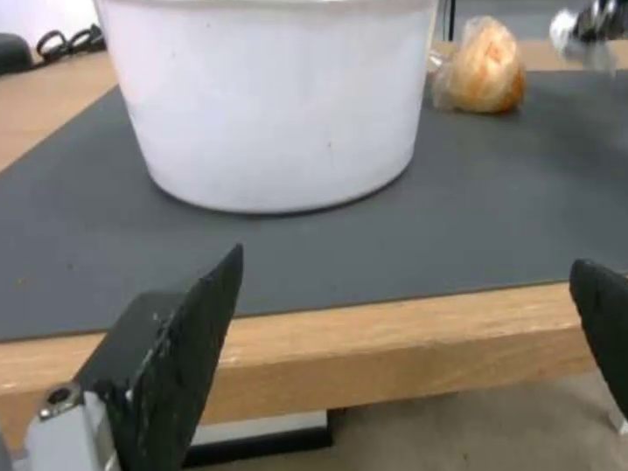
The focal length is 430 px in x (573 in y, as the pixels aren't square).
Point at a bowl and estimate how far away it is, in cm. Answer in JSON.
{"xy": [268, 87], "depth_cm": 21.6}
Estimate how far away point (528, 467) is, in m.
1.125
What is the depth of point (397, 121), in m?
0.273
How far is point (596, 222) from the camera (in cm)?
26.3
